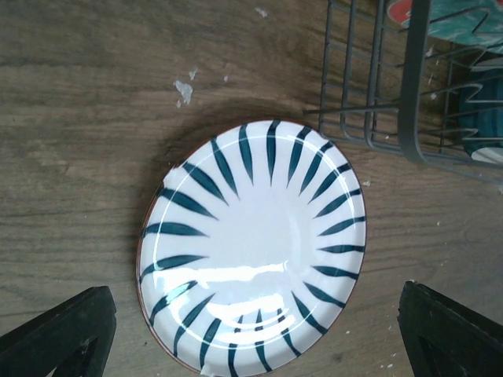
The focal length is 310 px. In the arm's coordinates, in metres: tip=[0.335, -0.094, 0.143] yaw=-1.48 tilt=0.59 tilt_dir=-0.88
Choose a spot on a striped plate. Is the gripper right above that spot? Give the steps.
Striped plate: at (250, 251)
Spot straight below the gripper: (166, 226)
Error right in the image ≈ 0.065 m
Error up in the image ≈ -0.031 m
Image right, in the arm's axes = (cos(yaw), sin(yaw)) = (cos(-1.48), sin(-1.48)) = (0.091, -0.996)
Image up, in the arm's axes = (-sin(yaw), cos(yaw)) = (0.996, 0.091)
Move = error right × image right + error up × image up = 0.065 × (0.091, -0.996) + (-0.031) × (0.996, 0.091) = (-0.025, -0.068) m
New position = tip + move = (0.335, -0.094) + (-0.025, -0.068) = (0.310, -0.162) m
Length of the move = √((-0.025)² + (-0.068)²) = 0.072 m
Lined up (within 0.02 m)? 0.072 ≥ 0.02, so no
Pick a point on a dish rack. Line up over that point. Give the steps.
Dish rack: at (401, 110)
Spot straight below the gripper: (166, 226)
Error right in the image ≈ 0.100 m
Error up in the image ≈ 0.067 m
Image right, in the arm's axes = (cos(yaw), sin(yaw)) = (cos(-1.48), sin(-1.48)) = (0.091, -0.996)
Image up, in the arm's axes = (-sin(yaw), cos(yaw)) = (0.996, 0.091)
Move = error right × image right + error up × image up = 0.100 × (0.091, -0.996) + 0.067 × (0.996, 0.091) = (0.076, -0.094) m
New position = tip + move = (0.335, -0.094) + (0.076, -0.094) = (0.411, -0.188) m
Length of the move = √(0.076² + (-0.094)²) = 0.121 m
Lined up before moving (within 0.02 m)? 0.121 ≥ 0.02, so no
